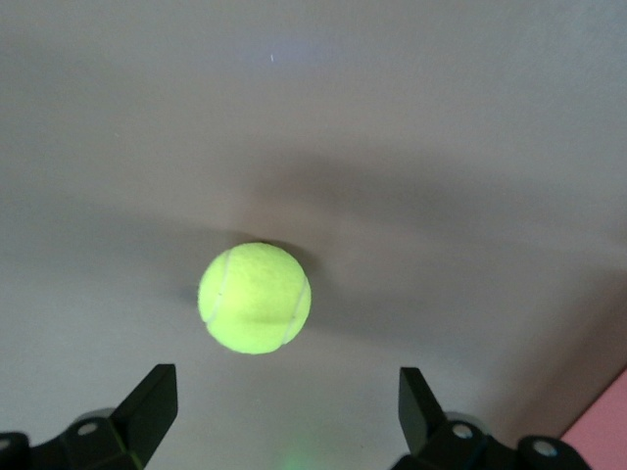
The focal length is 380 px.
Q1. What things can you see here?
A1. A tennis ball, two black gripper fingers, a pale surface and a pink object at the edge.

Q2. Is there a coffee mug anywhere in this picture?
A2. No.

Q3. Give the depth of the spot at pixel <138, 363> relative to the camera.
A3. The depth of the spot at pixel <138, 363> is 10.0 inches.

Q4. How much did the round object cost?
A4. Can't tell from the photo.

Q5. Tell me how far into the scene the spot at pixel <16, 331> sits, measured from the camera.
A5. In this image, the depth of the spot at pixel <16, 331> is roughly 9.5 inches.

